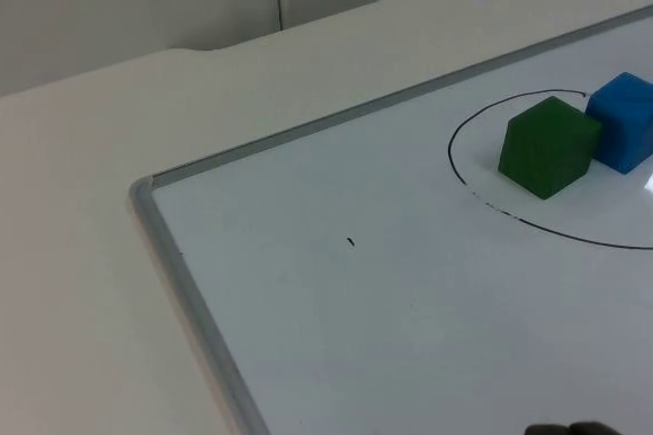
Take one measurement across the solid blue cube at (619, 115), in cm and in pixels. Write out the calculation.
True size ≈ 7.5 cm
Opposite edges: (619, 76), (619, 170)
Size in pixels = 170 - 76 = 94 px
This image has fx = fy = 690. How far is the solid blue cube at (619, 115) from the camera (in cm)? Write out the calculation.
Distance from the camera = focal length * true size / size in pixels = 690 * 7.5 / 94 = 55.1 cm
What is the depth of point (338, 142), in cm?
60.7
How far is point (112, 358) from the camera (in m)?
0.47
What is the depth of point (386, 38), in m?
0.72
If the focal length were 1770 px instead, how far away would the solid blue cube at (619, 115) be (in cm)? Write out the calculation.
Distance from the camera = focal length * true size / size in pixels = 1770 * 7.5 / 94 = 141.2 cm
